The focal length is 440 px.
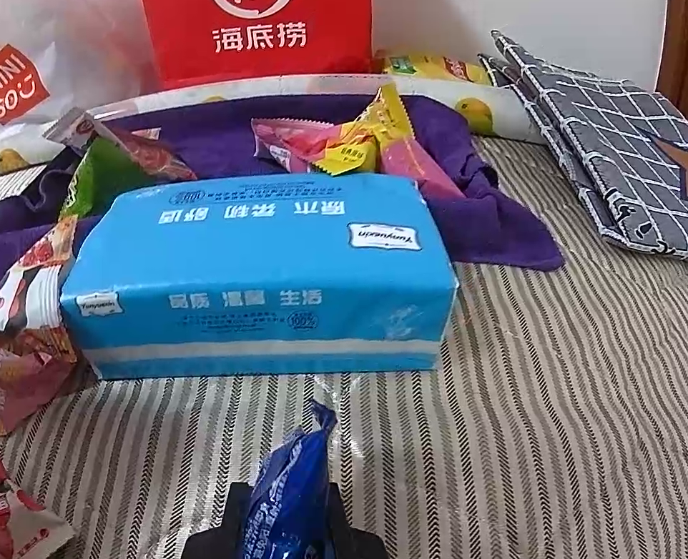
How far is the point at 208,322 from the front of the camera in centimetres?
16.2

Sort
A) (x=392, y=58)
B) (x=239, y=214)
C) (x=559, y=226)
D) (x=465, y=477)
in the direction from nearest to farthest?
(x=465, y=477)
(x=239, y=214)
(x=559, y=226)
(x=392, y=58)

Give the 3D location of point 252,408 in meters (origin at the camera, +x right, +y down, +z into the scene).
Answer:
(-0.038, 0.054, 0.175)

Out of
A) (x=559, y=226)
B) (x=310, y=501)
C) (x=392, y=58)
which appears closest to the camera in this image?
(x=310, y=501)

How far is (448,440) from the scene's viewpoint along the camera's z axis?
16.6cm

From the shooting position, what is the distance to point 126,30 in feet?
1.41

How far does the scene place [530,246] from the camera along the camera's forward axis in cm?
25.7

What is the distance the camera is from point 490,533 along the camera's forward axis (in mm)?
136

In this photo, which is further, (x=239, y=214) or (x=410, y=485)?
(x=239, y=214)

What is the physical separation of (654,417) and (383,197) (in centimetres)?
17.5

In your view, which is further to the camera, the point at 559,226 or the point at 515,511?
the point at 559,226

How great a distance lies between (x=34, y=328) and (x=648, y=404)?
0.954ft

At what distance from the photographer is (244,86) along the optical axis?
391 mm

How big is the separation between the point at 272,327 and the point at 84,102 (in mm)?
406

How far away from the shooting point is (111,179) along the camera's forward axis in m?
0.26

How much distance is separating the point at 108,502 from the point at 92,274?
92 mm

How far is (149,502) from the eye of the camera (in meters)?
0.14

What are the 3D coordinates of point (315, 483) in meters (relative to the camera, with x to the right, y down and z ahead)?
(-0.006, 0.046, 0.093)

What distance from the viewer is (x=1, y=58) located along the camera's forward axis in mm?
328

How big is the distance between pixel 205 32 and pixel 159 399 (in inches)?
15.43

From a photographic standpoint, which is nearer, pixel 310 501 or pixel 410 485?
pixel 310 501

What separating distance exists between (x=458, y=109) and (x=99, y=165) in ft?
1.05

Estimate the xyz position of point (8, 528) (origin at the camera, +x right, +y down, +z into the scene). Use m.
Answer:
(-0.125, 0.087, 0.109)
